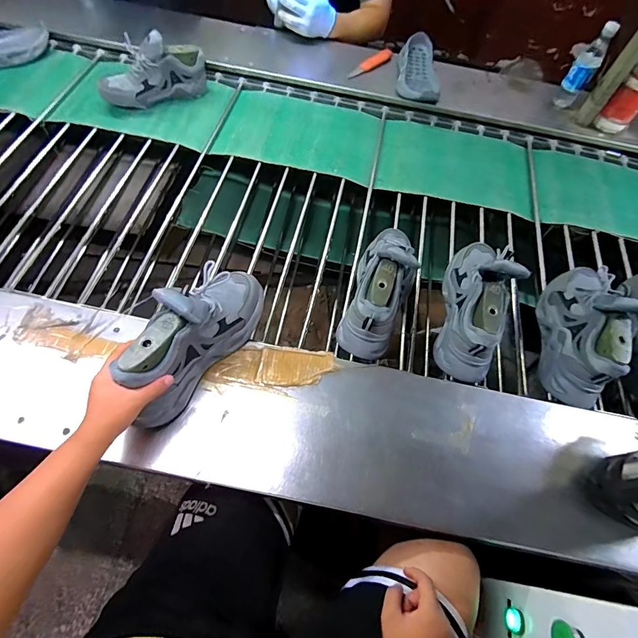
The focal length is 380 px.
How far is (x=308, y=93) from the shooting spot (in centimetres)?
109.5

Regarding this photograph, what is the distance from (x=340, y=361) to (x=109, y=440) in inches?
14.53

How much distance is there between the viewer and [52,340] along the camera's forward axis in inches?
25.89

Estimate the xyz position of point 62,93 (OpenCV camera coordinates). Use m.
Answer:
(-0.676, -0.595, 1.011)

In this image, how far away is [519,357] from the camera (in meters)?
1.107

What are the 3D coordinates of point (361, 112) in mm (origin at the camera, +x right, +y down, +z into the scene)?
(118, -570, 1058)

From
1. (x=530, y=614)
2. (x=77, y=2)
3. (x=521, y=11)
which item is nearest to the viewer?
(x=530, y=614)

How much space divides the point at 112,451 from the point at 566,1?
2724 mm

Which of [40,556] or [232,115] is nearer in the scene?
[40,556]

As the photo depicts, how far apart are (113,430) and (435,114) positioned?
113.9 centimetres

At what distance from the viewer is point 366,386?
0.660 metres

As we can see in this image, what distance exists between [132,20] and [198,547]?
1.759 metres

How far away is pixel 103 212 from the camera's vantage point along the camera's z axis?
120.3 centimetres

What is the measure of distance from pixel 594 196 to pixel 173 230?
1212 millimetres

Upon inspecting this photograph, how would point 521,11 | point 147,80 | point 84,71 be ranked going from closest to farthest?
point 147,80 → point 84,71 → point 521,11

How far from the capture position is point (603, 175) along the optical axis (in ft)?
3.487

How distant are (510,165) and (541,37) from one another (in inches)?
65.67

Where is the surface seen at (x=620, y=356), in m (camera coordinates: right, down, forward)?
(0.490, 0.060, 0.622)

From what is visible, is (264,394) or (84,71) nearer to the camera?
(264,394)

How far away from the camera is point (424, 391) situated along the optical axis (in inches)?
26.10

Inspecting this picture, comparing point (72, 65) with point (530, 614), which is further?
point (72, 65)

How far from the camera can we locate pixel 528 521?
0.578m

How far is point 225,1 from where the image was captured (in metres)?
1.642
